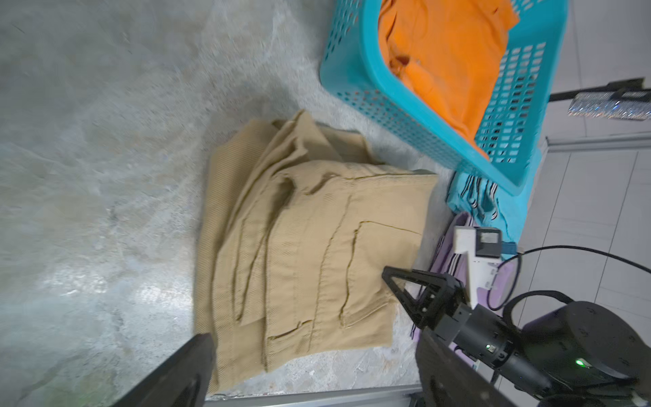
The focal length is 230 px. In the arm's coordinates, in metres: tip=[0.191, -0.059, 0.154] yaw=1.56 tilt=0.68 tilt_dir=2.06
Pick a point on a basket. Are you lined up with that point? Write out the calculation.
Basket: pixel (358, 78)
Spot straight below the gripper: (235, 248)
Error right in the picture: about 0.089 m
Error up in the picture: about 0.130 m
Picture right, in the arm's axes = (cos(yaw), sin(yaw)) = (cos(1.56), sin(1.56)) = (0.011, 1.000)
Picture up, in the arm's axes = (-sin(yaw), cos(yaw)) = (-1.000, 0.011)
Move = error right * picture right + error up * picture up = 0.089 * (0.011, 1.000) + 0.130 * (-1.000, 0.011) = (-0.129, 0.090) m
Target = tip + move = (0.191, -0.059) + (-0.129, 0.090) = (0.062, 0.031) m
Distance to move = sqrt((-0.129)^2 + 0.090^2) = 0.157 m
Lined up (within 0.02 m)? 0.157 >= 0.02, so no
